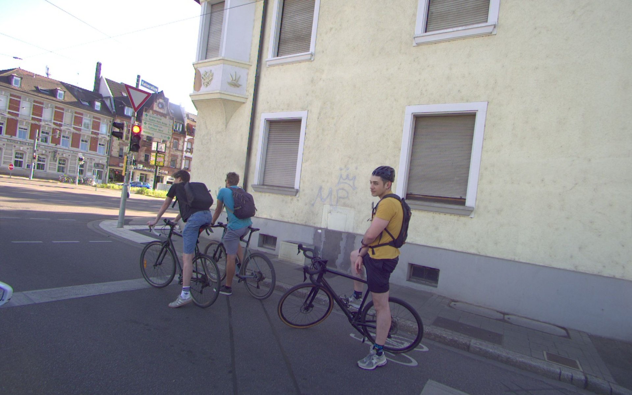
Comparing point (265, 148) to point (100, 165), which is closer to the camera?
point (265, 148)

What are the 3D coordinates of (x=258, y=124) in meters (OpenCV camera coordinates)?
(-1.62, -2.17, 8.95)

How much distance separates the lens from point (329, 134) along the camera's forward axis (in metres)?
7.73

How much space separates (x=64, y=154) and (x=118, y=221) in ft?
162

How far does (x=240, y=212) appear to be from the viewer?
4.93 metres

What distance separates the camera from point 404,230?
127 inches

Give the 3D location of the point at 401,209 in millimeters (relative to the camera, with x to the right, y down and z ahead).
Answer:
(832, 30, 3208)

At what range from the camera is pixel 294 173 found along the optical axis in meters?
8.44

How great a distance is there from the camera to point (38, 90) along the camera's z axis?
46.8 meters

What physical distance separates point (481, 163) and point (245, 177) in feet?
19.0

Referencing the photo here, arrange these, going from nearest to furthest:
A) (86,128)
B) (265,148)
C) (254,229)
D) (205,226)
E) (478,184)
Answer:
1. (205,226)
2. (254,229)
3. (478,184)
4. (265,148)
5. (86,128)

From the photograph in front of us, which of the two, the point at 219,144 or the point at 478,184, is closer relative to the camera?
the point at 478,184

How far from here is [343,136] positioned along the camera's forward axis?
7.57 meters

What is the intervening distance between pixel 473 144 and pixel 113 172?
64.3 metres

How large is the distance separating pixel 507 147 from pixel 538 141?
48 centimetres

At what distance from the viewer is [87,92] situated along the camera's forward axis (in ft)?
180

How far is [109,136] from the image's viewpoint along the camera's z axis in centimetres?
5429

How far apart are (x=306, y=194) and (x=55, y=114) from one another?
5679 cm

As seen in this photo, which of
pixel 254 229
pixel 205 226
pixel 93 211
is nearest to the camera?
pixel 205 226

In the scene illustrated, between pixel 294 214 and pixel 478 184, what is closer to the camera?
pixel 478 184

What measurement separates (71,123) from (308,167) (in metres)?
57.2

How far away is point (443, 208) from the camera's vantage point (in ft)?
20.5

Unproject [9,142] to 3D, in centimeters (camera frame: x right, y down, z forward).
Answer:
(-4145, -823, 4368)
